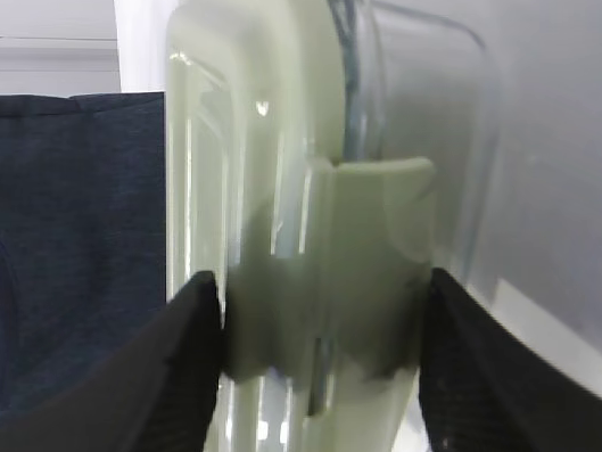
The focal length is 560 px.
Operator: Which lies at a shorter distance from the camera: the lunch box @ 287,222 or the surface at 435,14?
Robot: The lunch box @ 287,222
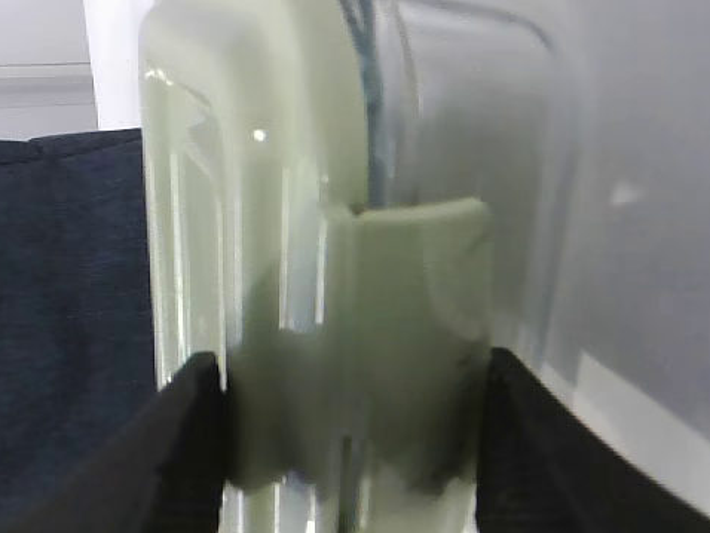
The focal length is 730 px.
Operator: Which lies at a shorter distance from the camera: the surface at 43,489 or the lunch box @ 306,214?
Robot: The lunch box @ 306,214
